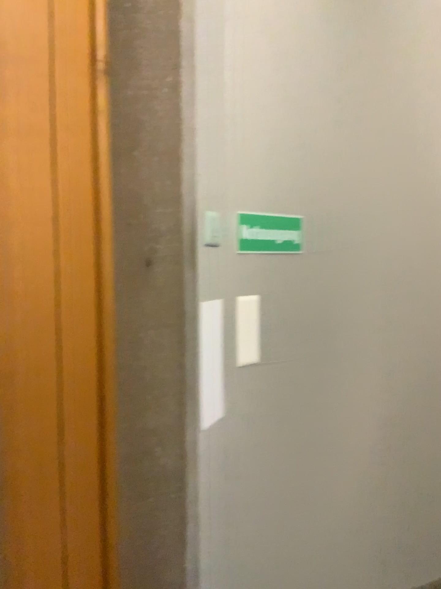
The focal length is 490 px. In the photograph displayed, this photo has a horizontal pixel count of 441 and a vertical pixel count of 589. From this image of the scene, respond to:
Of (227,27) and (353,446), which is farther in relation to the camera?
(353,446)

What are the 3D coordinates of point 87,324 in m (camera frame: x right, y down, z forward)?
(-0.29, 0.08, 1.08)

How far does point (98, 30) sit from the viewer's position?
3.49 feet

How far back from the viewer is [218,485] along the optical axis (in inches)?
54.0

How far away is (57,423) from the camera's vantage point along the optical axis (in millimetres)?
1006

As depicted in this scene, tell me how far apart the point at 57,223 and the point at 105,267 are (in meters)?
0.16

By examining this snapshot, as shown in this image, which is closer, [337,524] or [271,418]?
[271,418]

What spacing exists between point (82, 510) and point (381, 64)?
5.79ft

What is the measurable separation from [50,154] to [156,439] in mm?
653

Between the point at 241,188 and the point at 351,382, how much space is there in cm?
85

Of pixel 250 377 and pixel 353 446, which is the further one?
pixel 353 446

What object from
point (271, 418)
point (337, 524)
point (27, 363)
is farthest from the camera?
point (337, 524)

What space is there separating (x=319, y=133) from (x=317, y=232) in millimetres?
332

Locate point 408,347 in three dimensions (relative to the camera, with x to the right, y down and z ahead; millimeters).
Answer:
(710, 222, 1854)

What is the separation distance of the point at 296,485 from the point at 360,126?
1281 millimetres

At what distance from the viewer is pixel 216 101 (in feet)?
4.21

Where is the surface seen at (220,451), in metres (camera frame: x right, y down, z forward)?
(0.00, 0.46, 1.38)

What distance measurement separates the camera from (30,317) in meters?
0.94

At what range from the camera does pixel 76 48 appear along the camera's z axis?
3.32 ft

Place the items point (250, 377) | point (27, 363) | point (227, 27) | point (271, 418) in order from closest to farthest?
point (27, 363), point (227, 27), point (250, 377), point (271, 418)

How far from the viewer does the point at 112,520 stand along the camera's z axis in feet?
3.72

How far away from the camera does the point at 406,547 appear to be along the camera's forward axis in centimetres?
196

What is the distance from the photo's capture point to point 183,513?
3.80ft
